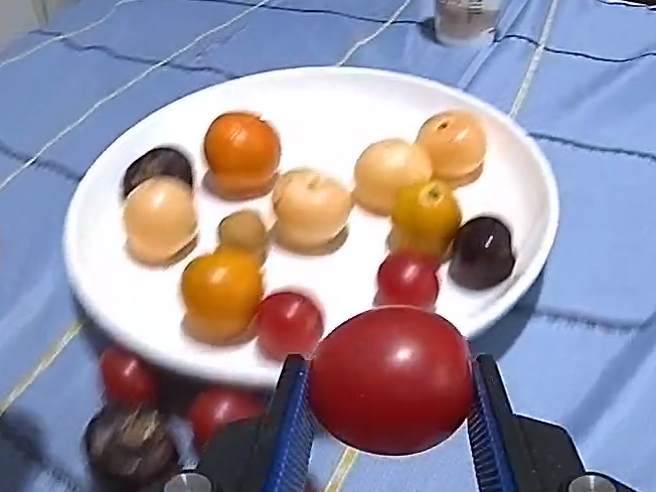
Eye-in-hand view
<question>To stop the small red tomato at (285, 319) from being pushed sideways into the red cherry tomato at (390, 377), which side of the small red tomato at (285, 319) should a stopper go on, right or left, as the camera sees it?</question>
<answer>right</answer>
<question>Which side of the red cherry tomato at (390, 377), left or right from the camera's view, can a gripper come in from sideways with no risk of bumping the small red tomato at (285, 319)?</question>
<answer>right</answer>
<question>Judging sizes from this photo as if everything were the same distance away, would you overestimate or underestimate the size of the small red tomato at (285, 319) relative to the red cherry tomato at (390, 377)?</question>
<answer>underestimate</answer>
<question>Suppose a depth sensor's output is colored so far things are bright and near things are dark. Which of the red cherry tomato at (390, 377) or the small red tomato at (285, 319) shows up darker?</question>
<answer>the red cherry tomato</answer>
